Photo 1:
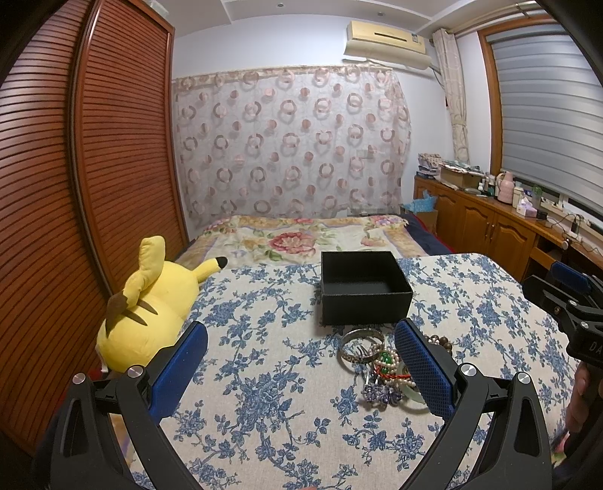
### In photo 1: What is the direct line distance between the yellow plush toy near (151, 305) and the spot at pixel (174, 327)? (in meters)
0.1

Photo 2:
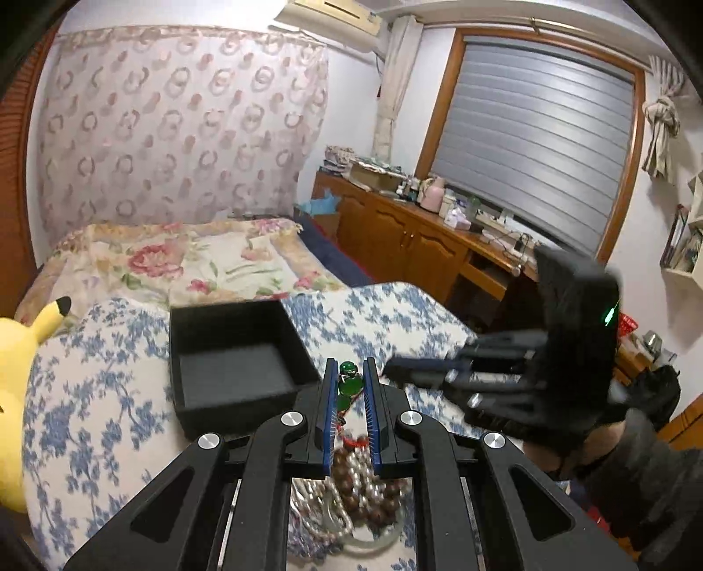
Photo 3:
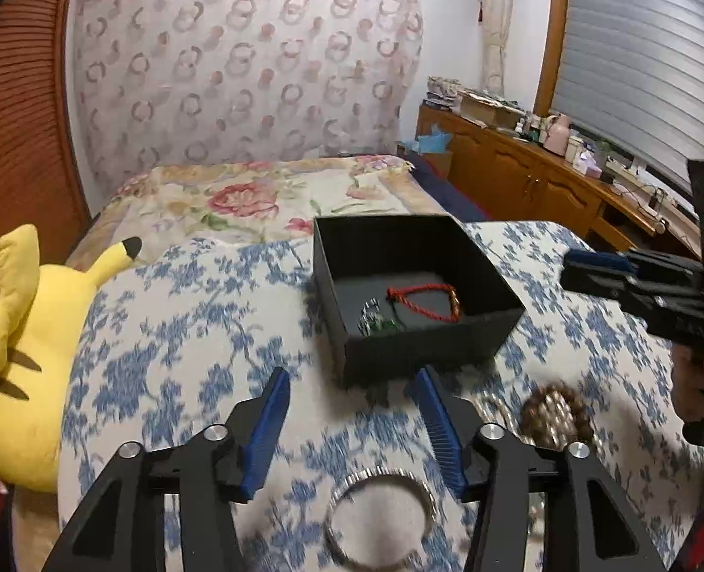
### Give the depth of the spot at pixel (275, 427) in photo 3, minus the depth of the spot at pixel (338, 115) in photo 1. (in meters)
-1.8

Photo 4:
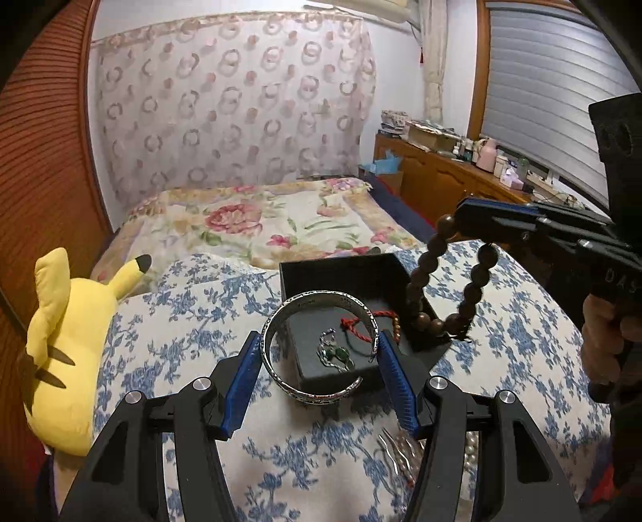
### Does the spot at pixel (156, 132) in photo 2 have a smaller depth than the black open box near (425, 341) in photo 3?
Nope

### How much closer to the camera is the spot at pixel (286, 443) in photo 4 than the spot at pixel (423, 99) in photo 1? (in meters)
1.6

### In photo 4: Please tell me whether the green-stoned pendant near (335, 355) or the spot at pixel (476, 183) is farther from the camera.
spot at pixel (476, 183)

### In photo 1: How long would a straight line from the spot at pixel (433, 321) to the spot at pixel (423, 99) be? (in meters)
2.5

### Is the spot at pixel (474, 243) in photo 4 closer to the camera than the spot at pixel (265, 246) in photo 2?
Yep

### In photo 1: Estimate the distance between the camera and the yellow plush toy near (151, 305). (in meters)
0.5

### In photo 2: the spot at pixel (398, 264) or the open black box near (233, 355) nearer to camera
open black box near (233, 355)

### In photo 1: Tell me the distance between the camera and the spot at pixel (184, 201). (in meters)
2.1

